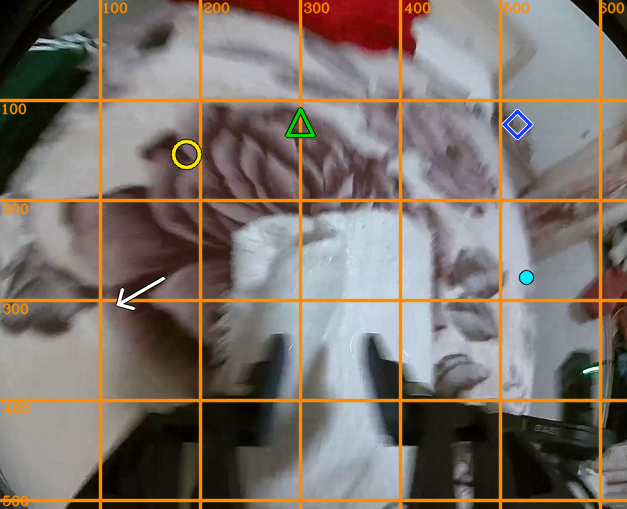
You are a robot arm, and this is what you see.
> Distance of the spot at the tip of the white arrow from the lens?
approximately 7.1 in
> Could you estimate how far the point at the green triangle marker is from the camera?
approximately 13.8 in
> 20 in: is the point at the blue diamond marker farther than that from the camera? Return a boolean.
true
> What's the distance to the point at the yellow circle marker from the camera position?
approximately 10.2 in
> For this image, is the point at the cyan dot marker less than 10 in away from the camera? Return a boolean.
false
